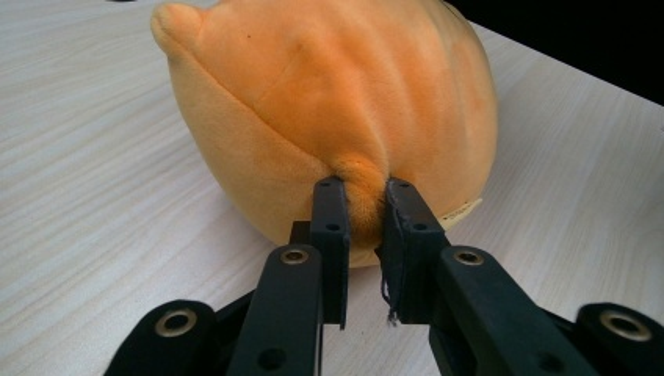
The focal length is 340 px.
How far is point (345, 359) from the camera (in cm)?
14.1
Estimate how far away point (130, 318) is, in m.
0.140
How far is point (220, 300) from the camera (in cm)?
14.9
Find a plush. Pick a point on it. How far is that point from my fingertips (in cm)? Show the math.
Where the fingertips would meet: at (361, 210), depth ~ 11.4 cm
Plush: at (328, 88), depth ~ 8.8 cm
Ahead = object depth - fingertip depth = 8.8 - 11.4 = -2.6 cm
Right of the fingertips ~ -1.1 cm
Down from the fingertips ~ -3.3 cm
Distance = sqrt(ahead**2 + right**2 + down**2) = sqrt((-2.6)**2 + (-1.1)**2 + (-3.3)**2) = 4.3 cm
